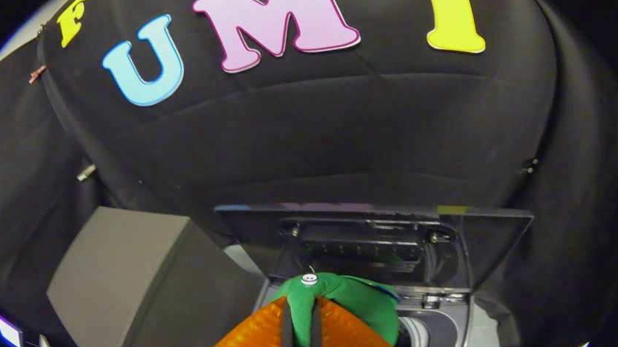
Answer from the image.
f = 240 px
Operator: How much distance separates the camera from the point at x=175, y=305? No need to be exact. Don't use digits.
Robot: two hundred fifty millimetres
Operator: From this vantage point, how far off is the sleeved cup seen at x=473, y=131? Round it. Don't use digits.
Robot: no sleeved cup in this image
